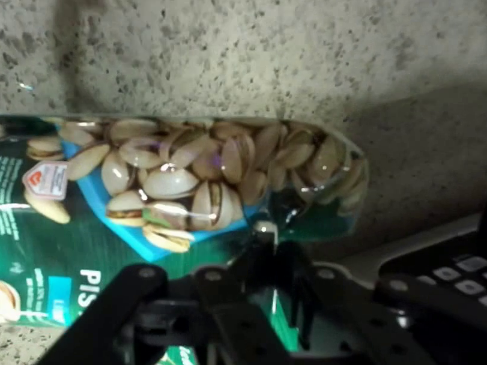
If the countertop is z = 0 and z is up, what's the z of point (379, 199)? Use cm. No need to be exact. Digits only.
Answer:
0
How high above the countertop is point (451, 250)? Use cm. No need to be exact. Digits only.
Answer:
6
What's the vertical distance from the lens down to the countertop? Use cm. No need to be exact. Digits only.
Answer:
24
